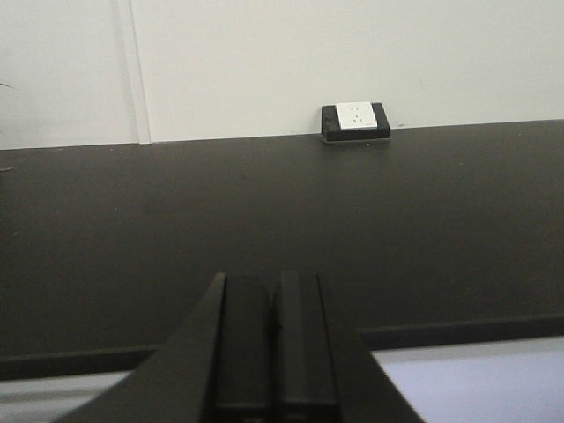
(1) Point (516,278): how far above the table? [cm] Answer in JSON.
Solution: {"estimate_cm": 0.0}
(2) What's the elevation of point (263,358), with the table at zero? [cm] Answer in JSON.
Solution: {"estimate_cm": 18.8}
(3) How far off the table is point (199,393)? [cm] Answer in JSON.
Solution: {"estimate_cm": 19.5}
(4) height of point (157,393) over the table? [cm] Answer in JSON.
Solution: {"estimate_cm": 19.4}
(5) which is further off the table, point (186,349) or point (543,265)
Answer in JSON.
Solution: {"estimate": "point (186,349)"}
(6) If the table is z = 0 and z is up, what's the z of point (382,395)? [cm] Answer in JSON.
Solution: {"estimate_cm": 19.1}
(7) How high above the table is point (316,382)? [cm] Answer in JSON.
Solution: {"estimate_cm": 19.1}
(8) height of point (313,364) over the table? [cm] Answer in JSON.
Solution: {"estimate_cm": 19.0}
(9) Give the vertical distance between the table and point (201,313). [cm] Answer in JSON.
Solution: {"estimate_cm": 19.0}
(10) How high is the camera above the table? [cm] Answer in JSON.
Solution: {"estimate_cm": 24.9}
